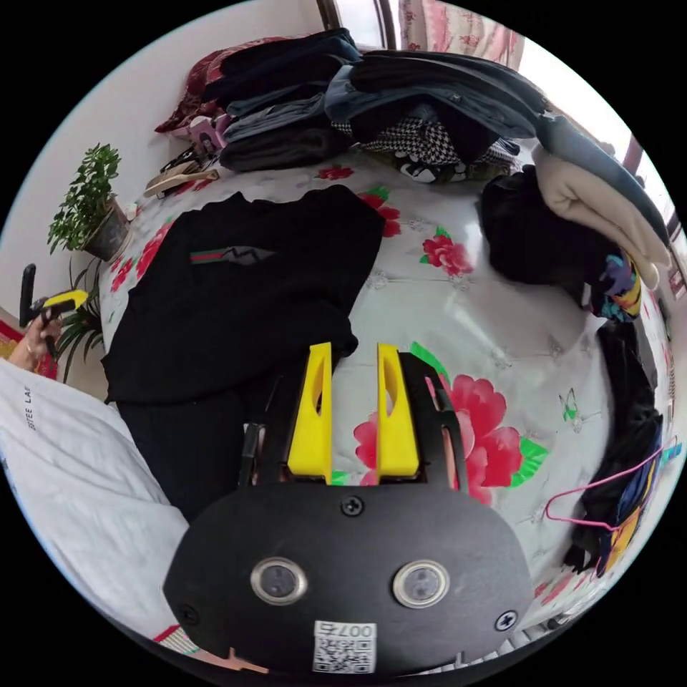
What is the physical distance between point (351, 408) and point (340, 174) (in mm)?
446

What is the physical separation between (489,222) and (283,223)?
1.095ft

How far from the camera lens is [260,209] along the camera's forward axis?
11.56 inches

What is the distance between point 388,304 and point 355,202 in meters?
0.178

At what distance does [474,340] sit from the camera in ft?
0.681

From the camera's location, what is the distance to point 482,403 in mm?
187

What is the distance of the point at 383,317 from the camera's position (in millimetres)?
226

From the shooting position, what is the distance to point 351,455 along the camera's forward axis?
0.187m

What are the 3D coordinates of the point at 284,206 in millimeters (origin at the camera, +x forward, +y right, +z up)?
(283, -104, 246)

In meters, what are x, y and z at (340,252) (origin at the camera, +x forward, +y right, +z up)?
(0.246, -0.006, 0.130)

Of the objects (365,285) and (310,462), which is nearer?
(310,462)

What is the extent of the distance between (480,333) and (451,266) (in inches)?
3.97

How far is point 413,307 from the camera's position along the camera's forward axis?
226 millimetres

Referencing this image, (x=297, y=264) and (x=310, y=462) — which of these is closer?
(x=310, y=462)

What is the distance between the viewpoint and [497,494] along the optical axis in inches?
6.02

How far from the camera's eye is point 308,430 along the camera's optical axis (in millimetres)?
71

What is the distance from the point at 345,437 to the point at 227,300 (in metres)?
0.224

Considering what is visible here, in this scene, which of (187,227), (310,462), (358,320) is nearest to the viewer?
(310,462)

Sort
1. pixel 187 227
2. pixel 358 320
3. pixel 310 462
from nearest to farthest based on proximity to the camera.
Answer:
pixel 310 462 → pixel 358 320 → pixel 187 227

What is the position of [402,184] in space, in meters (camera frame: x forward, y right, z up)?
(0.299, 0.110, 0.318)

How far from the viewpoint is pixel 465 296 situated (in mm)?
224

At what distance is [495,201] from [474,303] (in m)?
0.220
